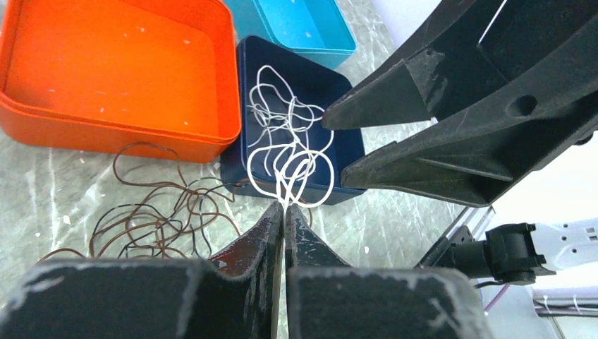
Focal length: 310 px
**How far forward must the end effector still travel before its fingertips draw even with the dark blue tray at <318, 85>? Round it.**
31 cm.

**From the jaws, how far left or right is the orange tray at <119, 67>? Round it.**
I'd say 18 cm left.

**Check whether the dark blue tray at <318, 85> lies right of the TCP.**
yes

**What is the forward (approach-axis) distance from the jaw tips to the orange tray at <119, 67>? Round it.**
Close to 20 cm.

